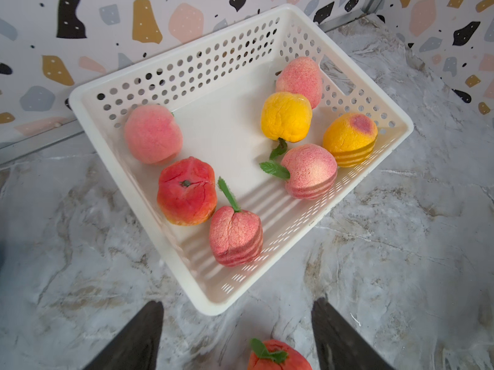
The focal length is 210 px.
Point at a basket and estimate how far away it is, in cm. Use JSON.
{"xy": [211, 79], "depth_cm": 32.1}
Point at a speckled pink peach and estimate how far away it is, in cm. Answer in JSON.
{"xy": [299, 79], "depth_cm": 29.5}
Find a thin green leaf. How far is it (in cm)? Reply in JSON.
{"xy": [274, 168], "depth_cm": 28.7}
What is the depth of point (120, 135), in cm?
28.3
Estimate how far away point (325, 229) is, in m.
0.296
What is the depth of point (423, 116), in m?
0.404
